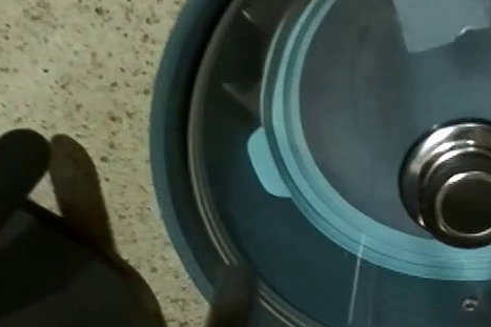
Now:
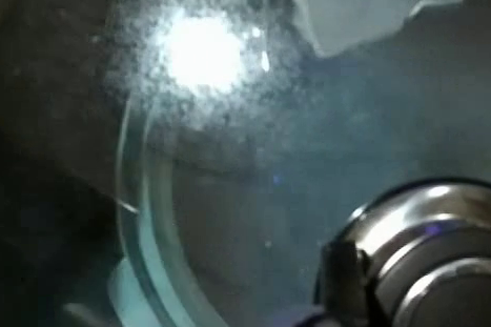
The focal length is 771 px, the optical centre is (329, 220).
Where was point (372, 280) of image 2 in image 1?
moved
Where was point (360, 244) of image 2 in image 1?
moved
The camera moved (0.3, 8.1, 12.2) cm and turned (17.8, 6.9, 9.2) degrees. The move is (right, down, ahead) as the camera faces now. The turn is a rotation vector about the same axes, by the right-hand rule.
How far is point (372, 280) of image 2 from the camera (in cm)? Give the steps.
Same point in image 1: it moved, so can't triangulate
Estimated depth ≈ 15.6 cm
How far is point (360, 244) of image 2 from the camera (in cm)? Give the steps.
Same point in image 1: it moved, so can't triangulate
Estimated depth ≈ 16.5 cm
